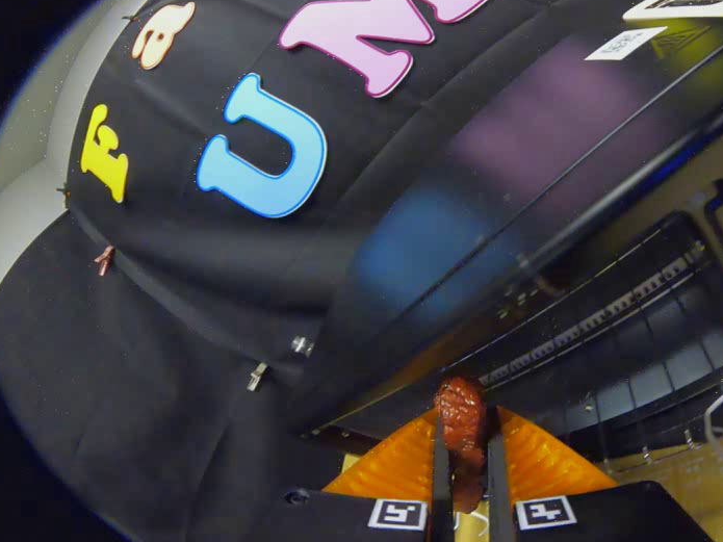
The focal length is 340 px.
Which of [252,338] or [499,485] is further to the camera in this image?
[252,338]

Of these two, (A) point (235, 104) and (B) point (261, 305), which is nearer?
(A) point (235, 104)

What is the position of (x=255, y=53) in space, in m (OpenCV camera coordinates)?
(-0.276, -0.514, 0.561)

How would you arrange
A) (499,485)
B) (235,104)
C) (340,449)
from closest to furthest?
(499,485)
(340,449)
(235,104)

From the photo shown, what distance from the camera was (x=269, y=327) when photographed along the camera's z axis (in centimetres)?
95.4

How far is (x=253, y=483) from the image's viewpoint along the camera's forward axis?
71.7cm

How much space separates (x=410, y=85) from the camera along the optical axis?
0.539m

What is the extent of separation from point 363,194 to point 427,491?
673mm

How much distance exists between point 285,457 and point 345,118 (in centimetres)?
95.5

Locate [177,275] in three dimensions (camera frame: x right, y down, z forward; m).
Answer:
(-0.571, 0.013, 0.928)

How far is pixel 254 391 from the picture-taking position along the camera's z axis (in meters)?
0.938

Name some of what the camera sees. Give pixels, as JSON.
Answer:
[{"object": "wire rack", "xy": [610, 312]}, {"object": "toaster oven", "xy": [578, 197]}]

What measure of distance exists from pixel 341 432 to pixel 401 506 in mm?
152

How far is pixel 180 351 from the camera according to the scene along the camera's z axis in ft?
3.133

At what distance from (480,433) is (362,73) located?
66.4 centimetres

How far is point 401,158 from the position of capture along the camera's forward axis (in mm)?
630

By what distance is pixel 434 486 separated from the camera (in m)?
0.075

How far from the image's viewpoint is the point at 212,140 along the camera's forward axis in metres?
0.708
